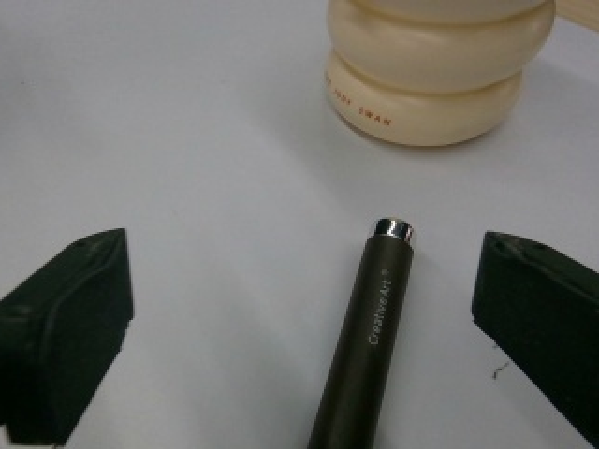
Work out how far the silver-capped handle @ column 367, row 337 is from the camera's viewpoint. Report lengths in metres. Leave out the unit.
0.138
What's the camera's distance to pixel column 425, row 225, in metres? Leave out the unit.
0.187
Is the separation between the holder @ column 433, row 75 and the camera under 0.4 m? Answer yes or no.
yes
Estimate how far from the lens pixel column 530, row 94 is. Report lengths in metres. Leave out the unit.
0.244
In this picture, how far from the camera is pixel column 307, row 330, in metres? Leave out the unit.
0.158
